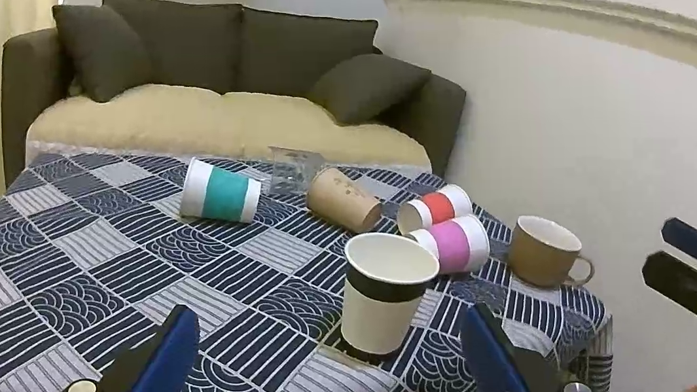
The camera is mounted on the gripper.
Q1. Which side edge of the image does the tan mug at (546, 251) fail to be nearer to than the brown paper cup at (344, 196), right or left?
A1. left

Q2. With x set to the red-banded cup at (434, 207)'s center column, would img[:, :x] contain the tan mug at (546, 251)'s center?
A2. no

Q3. To centre the teal-banded cup at (220, 191) by trimming the frame, which side should I trim, left or right?
A3. right

Q4. Is the red-banded cup at (434, 207)'s pixel column index in the image higher than the teal-banded cup at (220, 191)'s?
A4. yes

